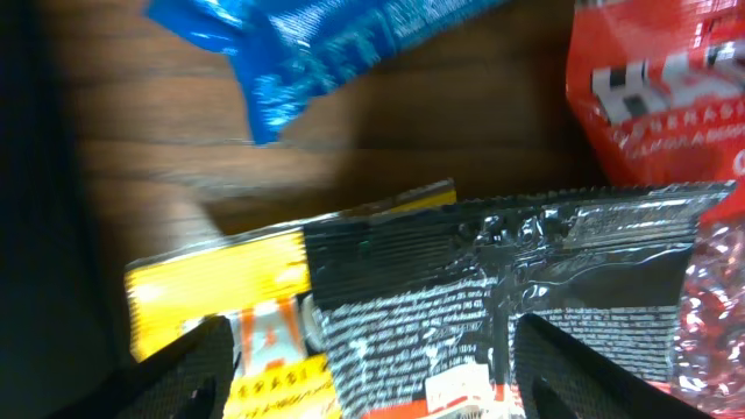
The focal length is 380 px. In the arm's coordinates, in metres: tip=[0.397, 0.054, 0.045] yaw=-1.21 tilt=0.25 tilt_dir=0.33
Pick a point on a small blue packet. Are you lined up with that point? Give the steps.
Small blue packet: pixel (300, 45)
Where the gripper would land: (368, 322)
Gap right in the picture: about -0.018 m
Gap up in the picture: about 0.076 m
Picture right, in the arm's axes = (cos(yaw), sin(yaw)) = (cos(-1.21), sin(-1.21)) = (0.353, -0.936)
Picture up, in the arm's axes = (-sin(yaw), cos(yaw)) = (0.936, 0.353)
Move = gap right * picture right + gap up * picture up = -0.018 * (0.353, -0.936) + 0.076 * (0.936, 0.353) = (0.065, 0.044) m
New position = tip + move = (0.397, 0.054) + (0.065, 0.044) = (0.462, 0.098) m
Distance to move = sqrt(0.065^2 + 0.044^2) = 0.078 m
Lined up (within 0.02 m)? 0.078 >= 0.02, so no
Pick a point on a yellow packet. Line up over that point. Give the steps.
Yellow packet: pixel (234, 277)
Where the gripper would land: (368, 322)
Gap right in the picture: about -0.044 m
Gap up in the picture: about 0.006 m
Picture right, in the arm's axes = (cos(yaw), sin(yaw)) = (cos(-1.21), sin(-1.21)) = (0.353, -0.936)
Picture up, in the arm's axes = (-sin(yaw), cos(yaw)) = (0.936, 0.353)
Move = gap right * picture right + gap up * picture up = -0.044 * (0.353, -0.936) + 0.006 * (0.936, 0.353) = (-0.010, 0.043) m
New position = tip + move = (0.397, 0.054) + (-0.010, 0.043) = (0.387, 0.097) m
Distance to move = sqrt((-0.010)^2 + 0.043^2) = 0.044 m
Lined up to begin with (within 0.02 m)? 0.044 >= 0.02, so no
